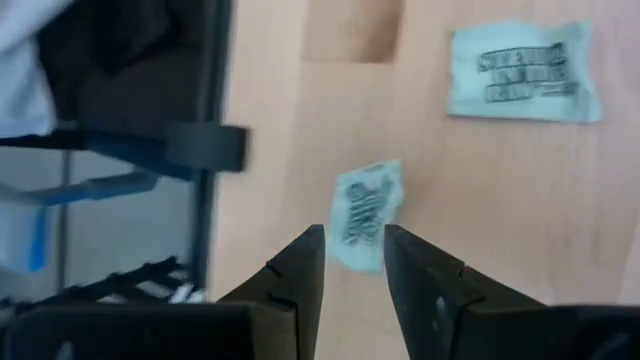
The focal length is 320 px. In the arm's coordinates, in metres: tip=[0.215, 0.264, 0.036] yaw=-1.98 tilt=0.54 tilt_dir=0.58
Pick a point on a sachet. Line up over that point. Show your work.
Sachet: pixel (365, 216)
Where the gripper would land: (384, 219)
Error right in the image ≈ -0.009 m
Error up in the image ≈ 0.000 m
Image right, in the arm's axes = (cos(yaw), sin(yaw)) = (cos(-1.98), sin(-1.98)) = (-0.398, -0.917)
Image up, in the arm's axes = (-sin(yaw), cos(yaw)) = (0.917, -0.398)
Move = error right · image right + error up · image up = -0.009 · (-0.398, -0.917) + 0.000 · (0.917, -0.398) = (0.004, 0.008) m
New position = tip + move = (0.215, 0.264) + (0.004, 0.008) = (0.219, 0.272) m
Distance to move = √(0.004² + 0.008²) = 0.009 m
Lined up already (within 0.02 m)? 0.009 < 0.02, so yes
